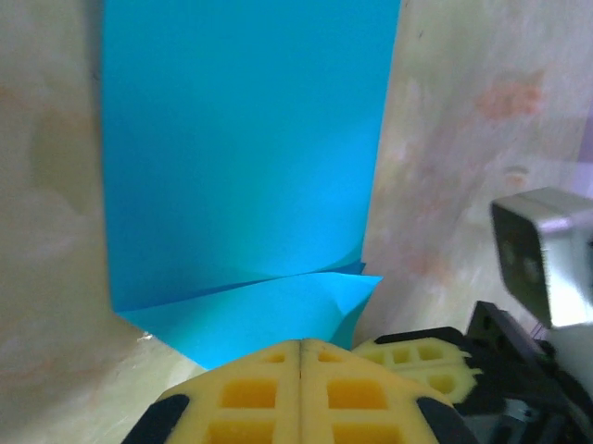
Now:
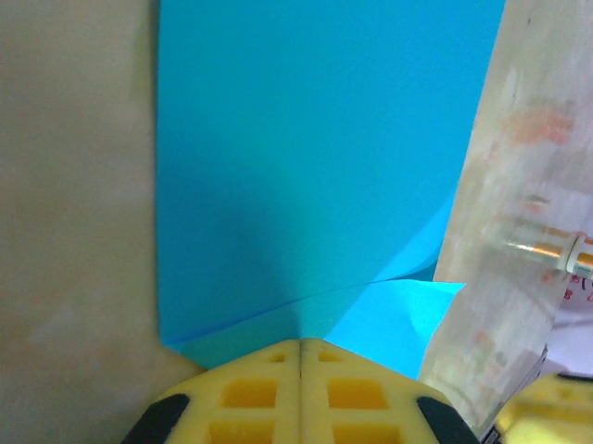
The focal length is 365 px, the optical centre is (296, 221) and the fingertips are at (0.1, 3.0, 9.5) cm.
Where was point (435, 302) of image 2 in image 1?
[357, 292]
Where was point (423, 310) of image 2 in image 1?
[347, 297]
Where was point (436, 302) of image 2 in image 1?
[358, 292]
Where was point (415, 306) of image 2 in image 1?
[340, 294]
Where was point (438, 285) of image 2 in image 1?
[360, 277]
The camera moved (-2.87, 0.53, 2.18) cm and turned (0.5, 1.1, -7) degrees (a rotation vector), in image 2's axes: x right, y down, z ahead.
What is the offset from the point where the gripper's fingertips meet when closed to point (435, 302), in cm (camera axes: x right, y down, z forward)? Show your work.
Match in image 1: (357, 292)
Lens distortion: small
Without the rotation = (357, 292) rotated by (-0.5, -1.1, 7) degrees = (341, 302)
Parallax in x = 341 − 435 = -94 px
Pixels from centre = 341 − 296 = 45 px
Depth = (focal length × move right − pixels from centre × move ahead) / parallax = (365 × (-2.87) − 45 × 2.18) / (-94) = (-1047.55 − 98.1) / (-94) = -1145.65 / (-94) = 12.2 cm
Right of the camera = (x − centre x) × depth / focal length = (435 − 296) × 12.2 / 365 = 4.6 cm
Down from the camera = (y − centre y) × depth / focal length = (302 − 221) × 12.2 / 365 = 2.7 cm
From the fingertips = (right, down, depth) − fingertips = (4.6, 2.7, 12.2) − (0.1, 3.0, 9.5) = (4.5, -0.3, 2.7) cm
Would closing now pinch that exact spot? no
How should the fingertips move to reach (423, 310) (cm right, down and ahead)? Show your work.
Match in image 1: (347, 297)
Lens distortion: small
Without the rotation = (347, 297) rotated by (-0.5, -1.1, 7) degrees = (330, 305)
Parallax in x = 330 − 423 = -93 px
Pixels from centre = 330 − 296 = 34 px
Depth = (focal length × move right − pixels from centre × move ahead) / parallax = (365 × (-2.87) − 34 × 2.18) / (-93) = (-1047.55 − 74.12) / (-93) = -1121.67 / (-93) = 12.1 cm
Right of the camera = (x − centre x) × depth / focal length = (423 − 296) × 12.1 / 365 = 4.2 cm
Down from the camera = (y − centre y) × depth / focal length = (310 − 221) × 12.1 / 365 = 3.0 cm
From the fingertips = (right, down, depth) − fingertips = (4.2, 3.0, 12.1) − (0.1, 3.0, 9.5) = (4.1, 0.0, 2.6) cm
Would closing now pinch that exact spot? no
